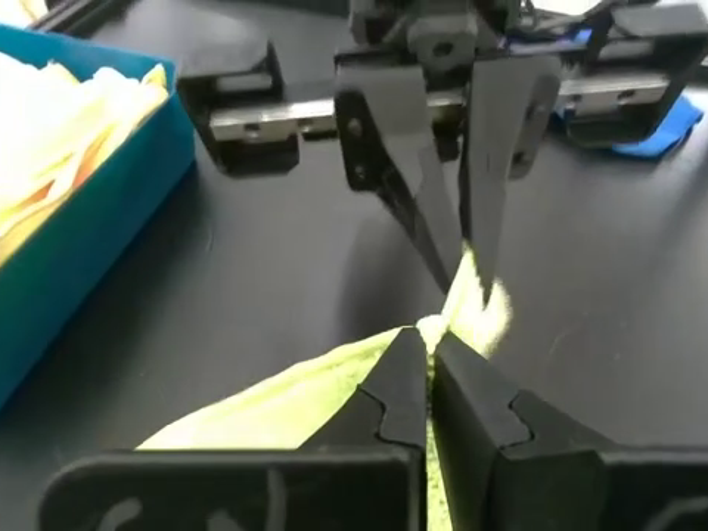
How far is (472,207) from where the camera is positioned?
0.480ft

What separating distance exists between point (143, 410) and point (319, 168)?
0.213m

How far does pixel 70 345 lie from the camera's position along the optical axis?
27.0 cm

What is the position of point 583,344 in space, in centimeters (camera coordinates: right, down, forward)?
(14.1, 4.8, 28.3)

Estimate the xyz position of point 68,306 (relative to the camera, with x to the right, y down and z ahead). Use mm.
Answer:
(-160, 23, 276)

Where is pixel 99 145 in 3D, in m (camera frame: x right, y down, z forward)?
(-0.141, -0.067, 0.273)

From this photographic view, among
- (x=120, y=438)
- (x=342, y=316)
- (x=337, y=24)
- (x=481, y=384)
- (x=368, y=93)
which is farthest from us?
(x=337, y=24)

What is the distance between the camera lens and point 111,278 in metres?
0.301

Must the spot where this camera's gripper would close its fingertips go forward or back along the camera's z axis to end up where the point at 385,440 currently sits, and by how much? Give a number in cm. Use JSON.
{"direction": "back", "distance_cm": 4.9}

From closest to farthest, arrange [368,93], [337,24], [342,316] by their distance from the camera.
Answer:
[368,93]
[342,316]
[337,24]

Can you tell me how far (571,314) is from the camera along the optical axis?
0.297 meters

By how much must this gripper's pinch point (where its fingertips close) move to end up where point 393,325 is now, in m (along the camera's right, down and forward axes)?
(0.007, 0.016, 0.178)

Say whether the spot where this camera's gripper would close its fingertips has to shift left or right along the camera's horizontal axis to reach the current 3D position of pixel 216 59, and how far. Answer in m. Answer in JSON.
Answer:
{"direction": "left", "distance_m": 0.064}

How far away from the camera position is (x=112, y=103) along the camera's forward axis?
292 millimetres

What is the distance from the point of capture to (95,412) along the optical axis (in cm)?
24.5

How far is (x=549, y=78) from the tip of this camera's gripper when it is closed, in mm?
107

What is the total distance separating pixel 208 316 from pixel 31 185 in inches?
4.32

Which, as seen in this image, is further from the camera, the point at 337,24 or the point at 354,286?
the point at 337,24

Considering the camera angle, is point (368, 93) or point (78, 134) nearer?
point (368, 93)

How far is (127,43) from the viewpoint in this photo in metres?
0.481

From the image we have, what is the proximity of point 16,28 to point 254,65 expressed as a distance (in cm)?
29.2

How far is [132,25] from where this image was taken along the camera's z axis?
505 millimetres

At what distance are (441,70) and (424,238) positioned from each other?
64mm

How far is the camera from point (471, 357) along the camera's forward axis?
87 mm

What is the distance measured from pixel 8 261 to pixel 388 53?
0.191 meters

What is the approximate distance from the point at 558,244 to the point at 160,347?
0.271m
